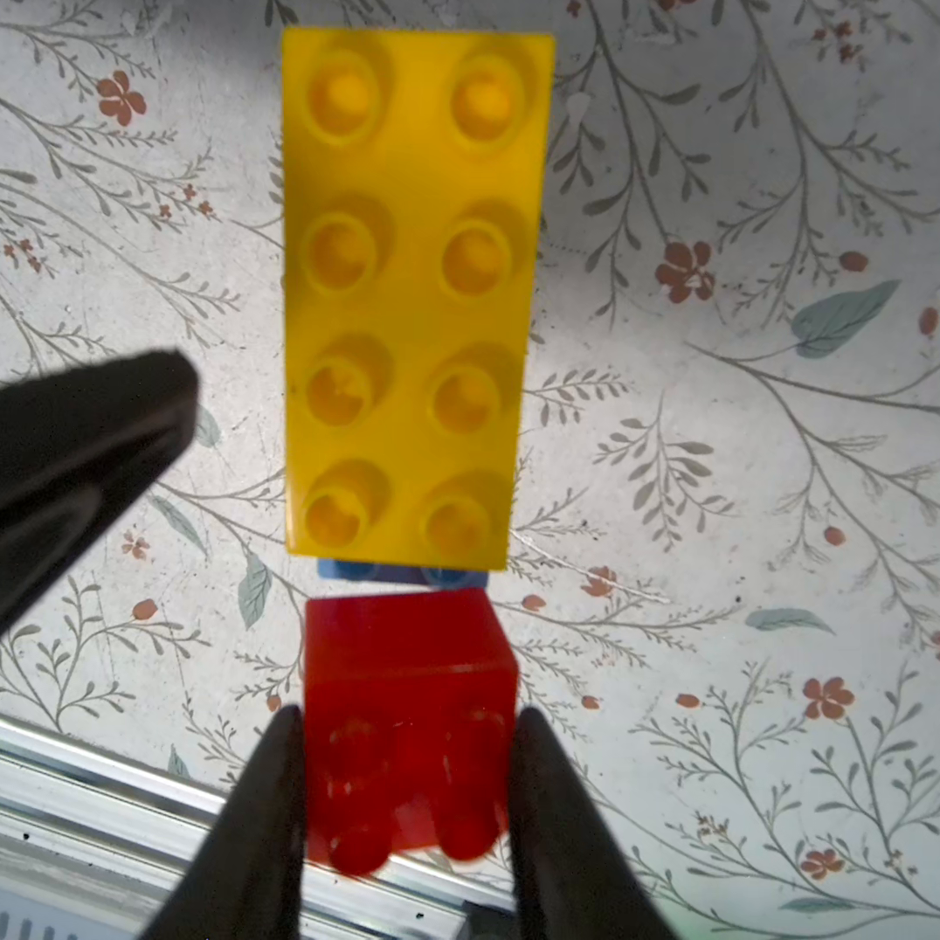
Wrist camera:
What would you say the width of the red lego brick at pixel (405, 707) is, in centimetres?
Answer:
Looks like 3.0 cm.
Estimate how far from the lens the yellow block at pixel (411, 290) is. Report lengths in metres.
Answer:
Looks like 0.075 m.
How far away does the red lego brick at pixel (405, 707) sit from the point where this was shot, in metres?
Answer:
Around 0.084 m.
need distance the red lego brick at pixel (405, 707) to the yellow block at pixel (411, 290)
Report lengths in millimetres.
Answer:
I'd say 55 mm.
